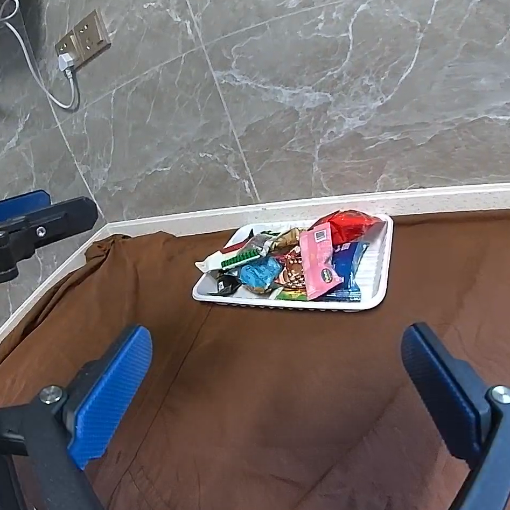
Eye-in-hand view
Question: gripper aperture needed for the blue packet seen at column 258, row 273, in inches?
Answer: 2.5 inches.

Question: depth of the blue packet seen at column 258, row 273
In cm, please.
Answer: 44.2 centimeters.

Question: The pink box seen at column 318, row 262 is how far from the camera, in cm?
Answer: 41.0 centimeters.

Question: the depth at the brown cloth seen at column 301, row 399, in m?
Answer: 0.305 meters.

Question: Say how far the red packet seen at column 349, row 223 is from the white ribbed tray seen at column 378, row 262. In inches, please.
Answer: 2.7 inches.

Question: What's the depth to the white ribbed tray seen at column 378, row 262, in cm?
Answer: 43.6 centimeters.

